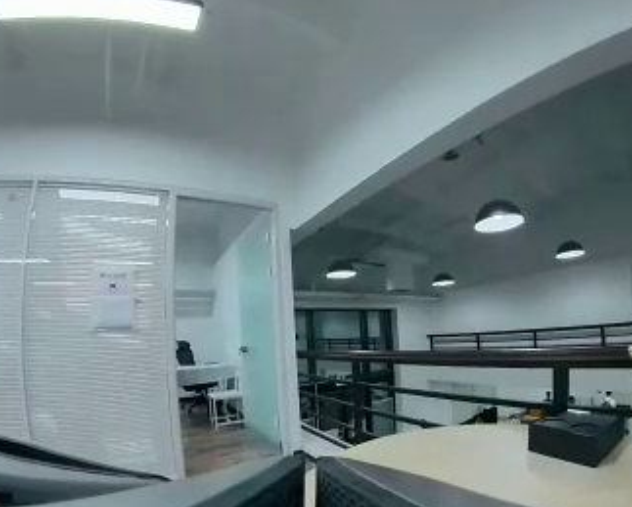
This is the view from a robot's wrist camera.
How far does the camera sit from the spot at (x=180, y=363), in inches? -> Around 153.1 in
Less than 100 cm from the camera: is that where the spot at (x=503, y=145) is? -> Nope
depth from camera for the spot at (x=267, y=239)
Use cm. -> Around 259.1 cm
